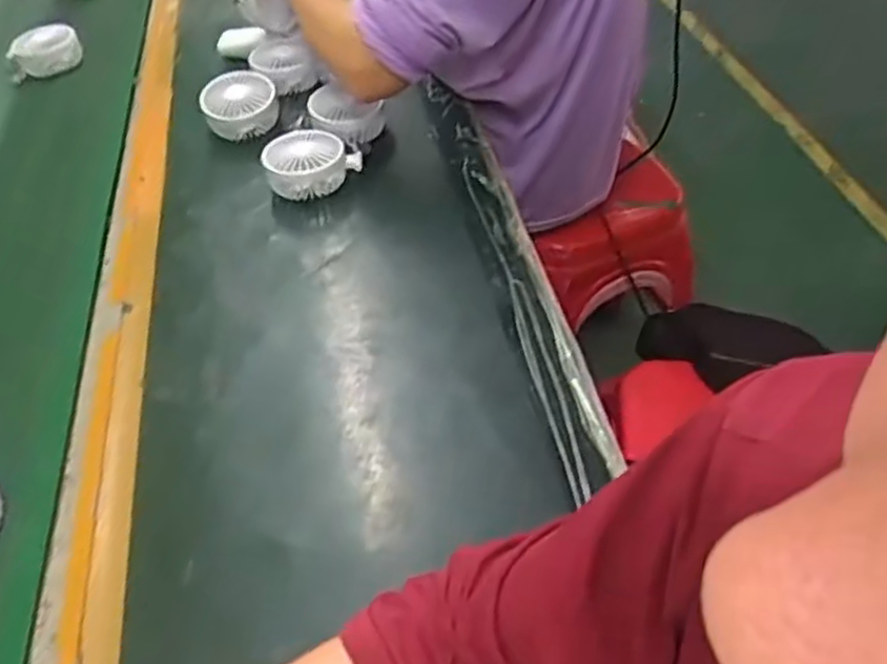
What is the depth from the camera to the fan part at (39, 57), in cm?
107.0
